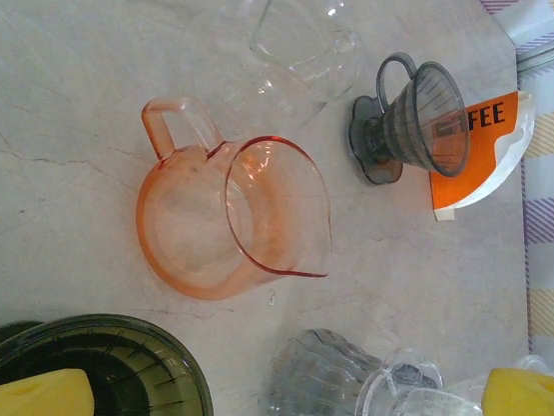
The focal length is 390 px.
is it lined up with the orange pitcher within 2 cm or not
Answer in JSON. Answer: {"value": false}
